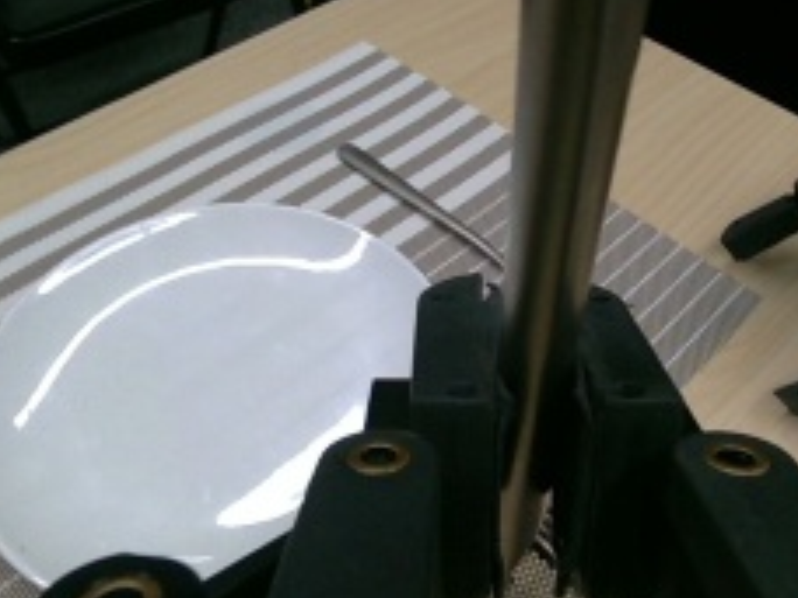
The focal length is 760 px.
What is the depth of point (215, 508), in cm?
29.3
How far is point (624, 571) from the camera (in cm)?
8.4
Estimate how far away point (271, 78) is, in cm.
47.3
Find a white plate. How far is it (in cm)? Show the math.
Location: (190, 351)
Endpoints: (25, 574), (310, 215)
Size in the image = √((310 − 25)² + (574 − 215)²) = 458 px
Real size ≈ 19.4 cm
Distance from the camera = focal length × real size ÷ size in the image = 760 × 19.4 ÷ 458 = 32.2 cm
